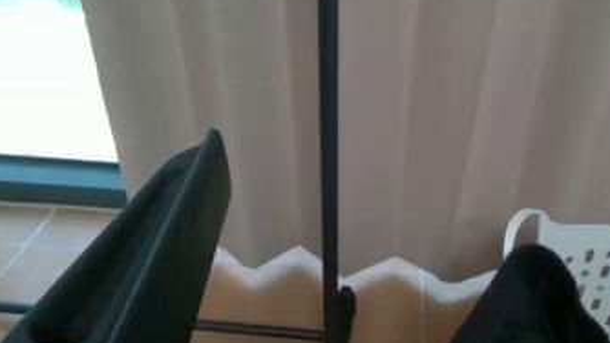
camera-to-spot at pixel (567, 95) distance = 93.1 centimetres
more distant: the spot at pixel (417, 276) or the spot at pixel (21, 68) = the spot at pixel (21, 68)
measured distance the spot at pixel (305, 312) to the spot at pixel (221, 325) = 15.8 centimetres
d(the spot at pixel (417, 276), the spot at pixel (260, 201)) = 36.0 centimetres
the spot at pixel (179, 77) camera depth = 107.8 centimetres
the spot at pixel (305, 312) camera depth = 116.2 centimetres
